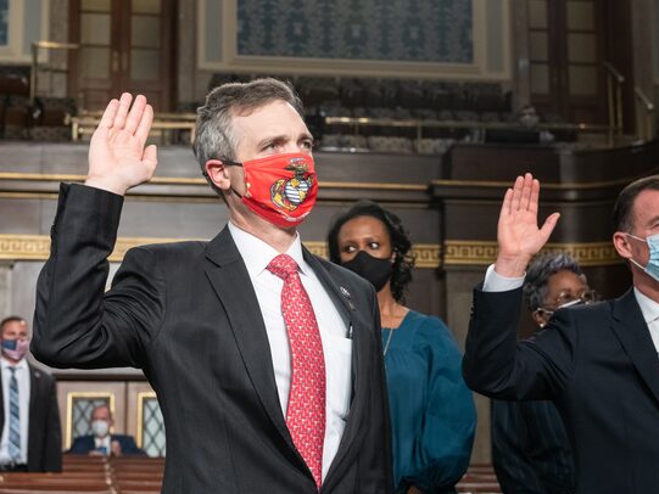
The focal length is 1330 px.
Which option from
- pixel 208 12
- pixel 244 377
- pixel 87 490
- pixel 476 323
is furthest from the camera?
pixel 208 12

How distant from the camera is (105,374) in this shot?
8.67 meters

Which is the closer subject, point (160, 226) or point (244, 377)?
point (244, 377)

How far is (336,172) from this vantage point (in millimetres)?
9104

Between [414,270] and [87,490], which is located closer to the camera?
[87,490]

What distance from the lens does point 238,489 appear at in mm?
1910

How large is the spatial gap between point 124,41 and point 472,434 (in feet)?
32.8

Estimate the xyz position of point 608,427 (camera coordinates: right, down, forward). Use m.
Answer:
(0.54, 0.35, 2.57)

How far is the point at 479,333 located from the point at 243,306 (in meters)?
0.58

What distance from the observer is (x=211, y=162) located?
7.05 feet

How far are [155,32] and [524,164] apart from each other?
4.54 meters

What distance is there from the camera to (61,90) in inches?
452

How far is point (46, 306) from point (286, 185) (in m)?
0.42

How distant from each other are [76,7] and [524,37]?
4.17m

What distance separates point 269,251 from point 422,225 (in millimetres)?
7001

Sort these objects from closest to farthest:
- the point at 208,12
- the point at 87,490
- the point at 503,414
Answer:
the point at 503,414
the point at 87,490
the point at 208,12

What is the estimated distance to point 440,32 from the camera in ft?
39.6

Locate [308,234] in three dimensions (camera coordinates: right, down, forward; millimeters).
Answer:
(-140, -86, 8952)

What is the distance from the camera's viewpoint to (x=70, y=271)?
190 cm

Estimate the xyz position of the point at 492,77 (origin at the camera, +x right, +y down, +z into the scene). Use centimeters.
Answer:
(147, -154, 1201)

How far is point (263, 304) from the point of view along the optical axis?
2.07 m

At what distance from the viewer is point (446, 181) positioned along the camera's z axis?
8981 millimetres

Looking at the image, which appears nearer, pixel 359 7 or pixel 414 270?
pixel 414 270
